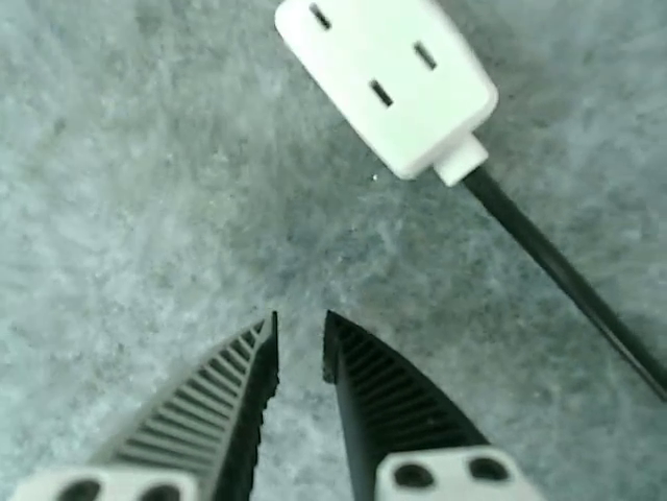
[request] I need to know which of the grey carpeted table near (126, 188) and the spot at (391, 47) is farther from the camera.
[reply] the grey carpeted table near (126, 188)
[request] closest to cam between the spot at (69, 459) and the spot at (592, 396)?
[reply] the spot at (592, 396)
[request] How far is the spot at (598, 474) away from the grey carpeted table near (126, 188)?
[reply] 15.4 cm
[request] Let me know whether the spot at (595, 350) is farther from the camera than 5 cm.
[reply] yes
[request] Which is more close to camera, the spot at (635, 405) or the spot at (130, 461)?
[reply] the spot at (130, 461)
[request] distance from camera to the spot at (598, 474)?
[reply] 12.8 cm
